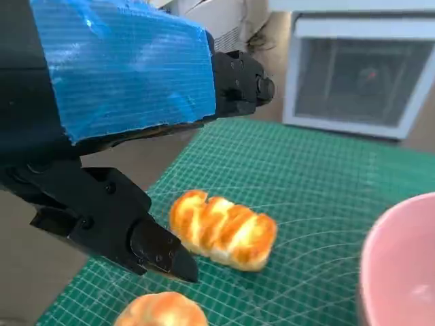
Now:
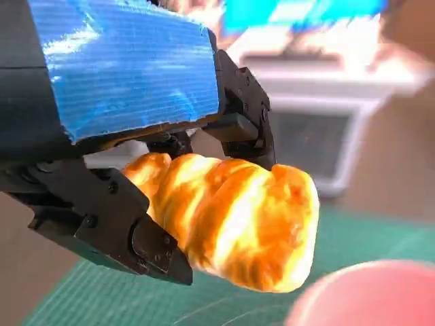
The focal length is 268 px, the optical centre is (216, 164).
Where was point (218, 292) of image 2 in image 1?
[276, 218]
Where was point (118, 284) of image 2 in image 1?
hidden
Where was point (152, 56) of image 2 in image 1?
moved
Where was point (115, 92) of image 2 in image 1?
on the gripper
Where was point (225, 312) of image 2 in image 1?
[282, 234]
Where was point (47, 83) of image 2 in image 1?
on the gripper
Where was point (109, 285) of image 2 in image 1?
hidden
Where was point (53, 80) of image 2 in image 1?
on the gripper
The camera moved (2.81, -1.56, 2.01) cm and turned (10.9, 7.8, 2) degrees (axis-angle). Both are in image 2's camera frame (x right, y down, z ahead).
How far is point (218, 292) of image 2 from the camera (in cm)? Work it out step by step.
Match in image 1: (276, 218)
Lens distortion: small
With the camera's turn undone = (276, 218) rotated by (-10.9, -7.8, -2) degrees = (244, 270)
Shift in x = 244 - 218 = 26 px
Pixels from centre = 244 - 216 = 28 px
Depth = (focal length * move right - pixels from centre * move ahead) / shift = (268 * 2.81 - 28 * 2.01) / 26 = (753.08 - 56.28) / 26 = 696.8 / 26 = 26.8 cm
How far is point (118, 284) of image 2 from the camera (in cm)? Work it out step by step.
Match in image 1: hidden, so can't triangulate
Depth by eye ≈ 28.4 cm
